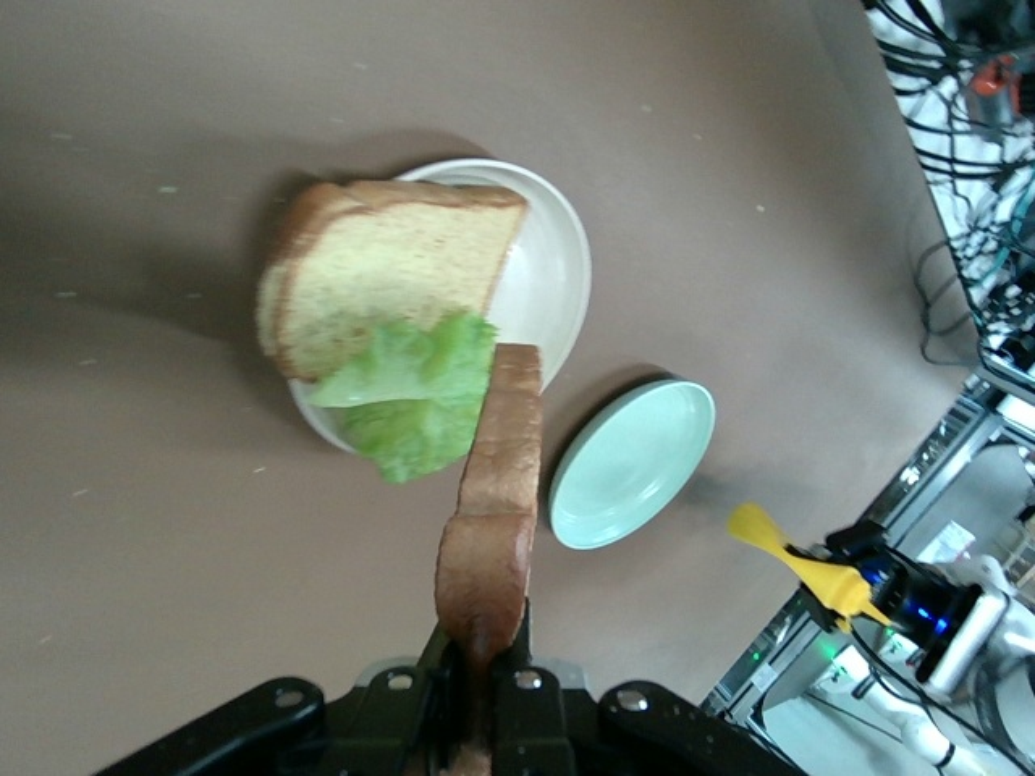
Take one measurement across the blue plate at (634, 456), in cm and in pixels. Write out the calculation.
Real size ≈ 19.3 cm
Edge pixels: (556, 534), (703, 388)
Size in pixels = sqrt((703 - 556)^2 + (534 - 388)^2) = 207 px
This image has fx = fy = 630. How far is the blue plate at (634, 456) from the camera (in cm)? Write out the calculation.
Distance from the camera = focal length * real size / size in pixels = 630 * 19.3 / 207 = 58.7 cm
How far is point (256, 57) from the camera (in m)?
0.260
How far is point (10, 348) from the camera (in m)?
0.267
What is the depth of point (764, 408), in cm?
73.9
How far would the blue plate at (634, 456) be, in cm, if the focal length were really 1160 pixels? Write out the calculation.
Distance from the camera = focal length * real size / size in pixels = 1160 * 19.3 / 207 = 108.2 cm
